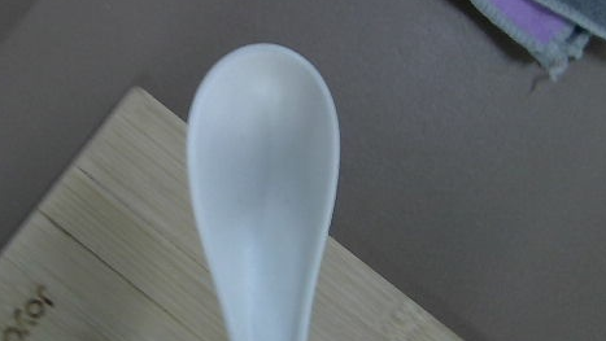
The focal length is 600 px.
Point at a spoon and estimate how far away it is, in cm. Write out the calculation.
Location: (264, 138)
Endpoints: (204, 246), (323, 246)
Size in pixels = 323 - 204 = 119 px
True size ≈ 3.0 cm
Distance from the camera = focal length × true size / size in pixels = 600 × 3.0 / 119 = 15.1 cm
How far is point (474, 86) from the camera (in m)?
0.266
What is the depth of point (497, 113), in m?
0.265
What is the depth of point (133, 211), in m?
0.240
